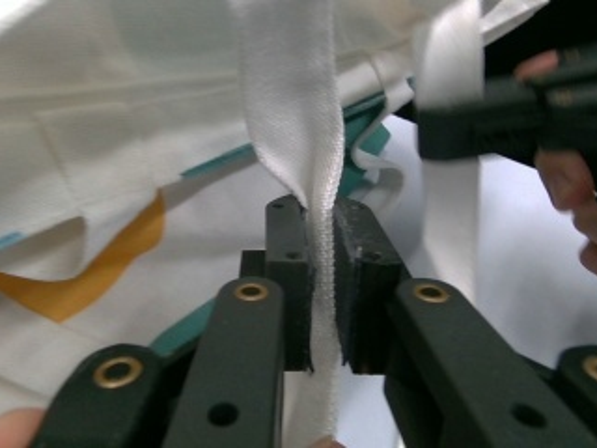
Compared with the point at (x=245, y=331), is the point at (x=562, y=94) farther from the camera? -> yes
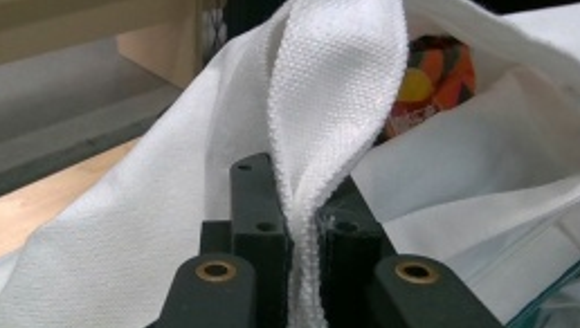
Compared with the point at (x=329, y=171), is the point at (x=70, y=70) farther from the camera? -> yes
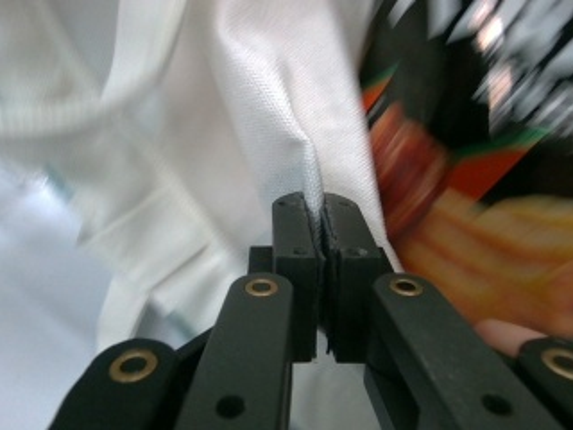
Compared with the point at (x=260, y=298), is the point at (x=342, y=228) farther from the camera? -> yes
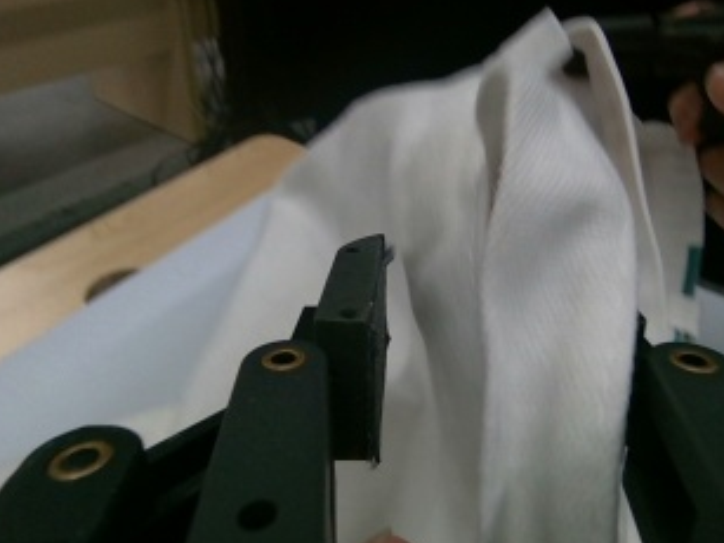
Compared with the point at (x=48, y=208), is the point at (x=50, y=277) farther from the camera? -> no
